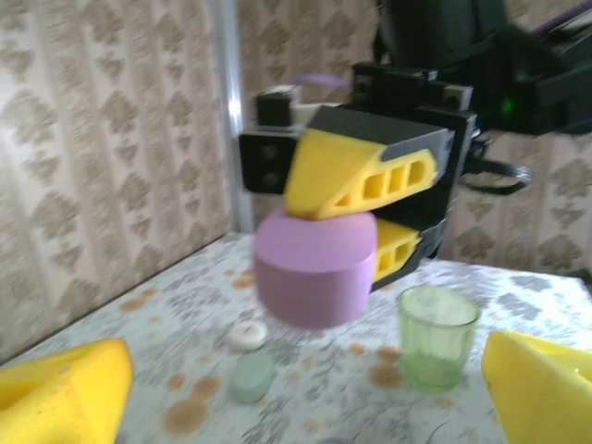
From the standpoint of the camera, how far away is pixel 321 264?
101mm

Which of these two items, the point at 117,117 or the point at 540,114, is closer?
the point at 540,114

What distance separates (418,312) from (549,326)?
0.719 feet

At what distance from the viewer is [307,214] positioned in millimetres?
125

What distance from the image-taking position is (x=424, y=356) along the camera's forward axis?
1.214 ft

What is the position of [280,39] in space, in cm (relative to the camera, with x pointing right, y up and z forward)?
(-3.8, 38.2, 74.7)

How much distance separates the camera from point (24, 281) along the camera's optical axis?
0.48 meters

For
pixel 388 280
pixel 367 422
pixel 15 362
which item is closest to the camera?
pixel 388 280

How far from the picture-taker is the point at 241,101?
82.5 cm

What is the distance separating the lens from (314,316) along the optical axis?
4.14 inches

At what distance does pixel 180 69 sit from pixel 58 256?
411mm

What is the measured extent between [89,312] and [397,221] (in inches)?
22.50

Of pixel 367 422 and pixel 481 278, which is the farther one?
pixel 481 278

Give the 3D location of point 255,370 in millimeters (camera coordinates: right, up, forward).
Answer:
(-48, -163, 396)

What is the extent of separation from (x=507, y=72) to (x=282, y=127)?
143 mm

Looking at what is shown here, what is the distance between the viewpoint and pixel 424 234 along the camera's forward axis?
170mm

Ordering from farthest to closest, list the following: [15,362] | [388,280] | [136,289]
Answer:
[136,289] → [15,362] → [388,280]

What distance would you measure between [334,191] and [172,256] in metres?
0.67

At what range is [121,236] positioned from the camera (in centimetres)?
61.7

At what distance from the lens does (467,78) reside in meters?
0.23

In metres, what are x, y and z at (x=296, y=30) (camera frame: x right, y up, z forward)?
(-0.006, 0.392, 0.728)

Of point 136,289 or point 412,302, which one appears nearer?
point 412,302

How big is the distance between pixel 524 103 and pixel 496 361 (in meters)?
0.19
